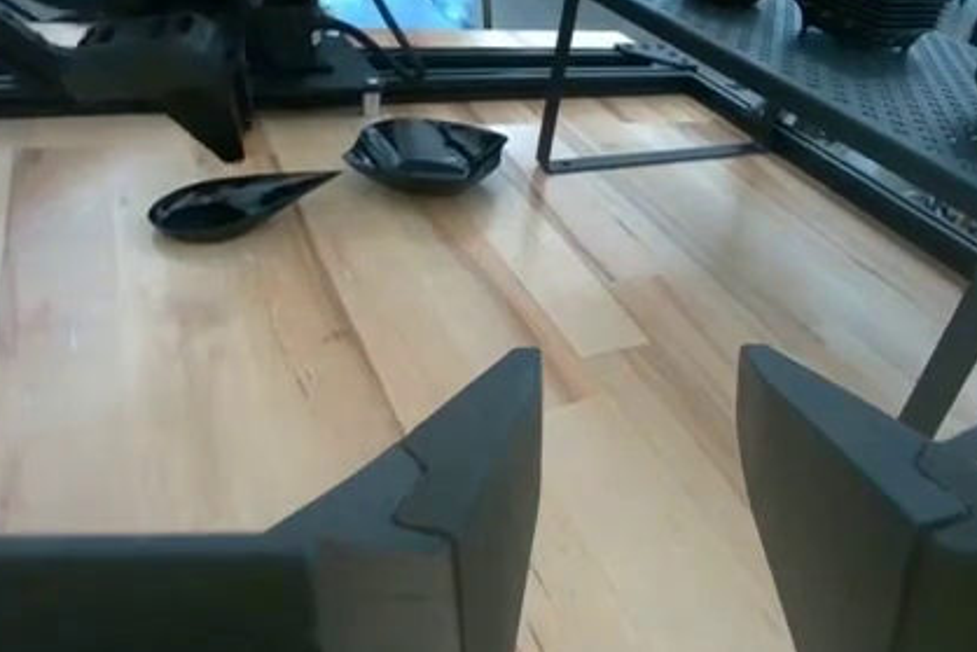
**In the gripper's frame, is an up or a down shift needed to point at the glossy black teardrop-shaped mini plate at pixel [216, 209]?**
down

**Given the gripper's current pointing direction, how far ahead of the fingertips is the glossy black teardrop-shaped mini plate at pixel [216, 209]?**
0.285 metres

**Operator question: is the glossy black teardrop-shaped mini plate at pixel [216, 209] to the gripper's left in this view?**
yes

